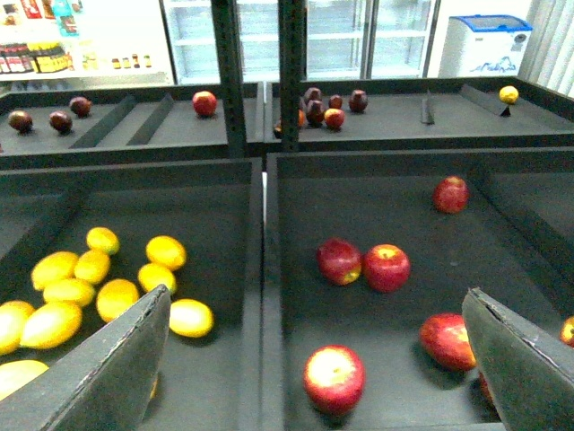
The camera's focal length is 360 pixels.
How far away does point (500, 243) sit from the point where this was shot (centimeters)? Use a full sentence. Looking through the camera, point (500, 243) is about 77.3 cm away.
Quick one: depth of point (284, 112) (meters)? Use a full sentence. The range from the camera to point (284, 112) is 0.916 m.
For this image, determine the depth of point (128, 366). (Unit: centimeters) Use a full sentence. Seen from the camera, point (128, 366) lies at a depth of 7.8 cm.
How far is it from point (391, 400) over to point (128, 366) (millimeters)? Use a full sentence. Measured in 3D, the distance from point (391, 400) to point (128, 366) is 492 mm.
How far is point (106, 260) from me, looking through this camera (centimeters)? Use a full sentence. Point (106, 260) is at a depth of 70.3 cm.
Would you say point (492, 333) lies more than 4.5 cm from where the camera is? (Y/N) Y
